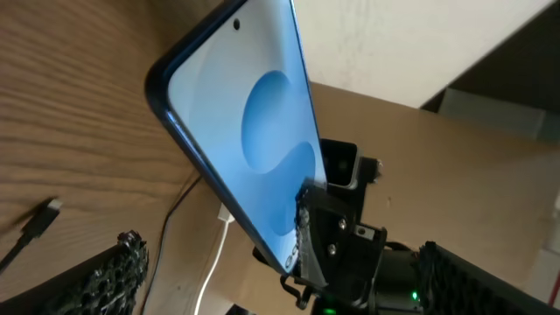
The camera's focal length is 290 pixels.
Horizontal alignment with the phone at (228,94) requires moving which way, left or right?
Left

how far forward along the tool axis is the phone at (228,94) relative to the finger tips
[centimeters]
About 2.0 cm

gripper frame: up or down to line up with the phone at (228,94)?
Up

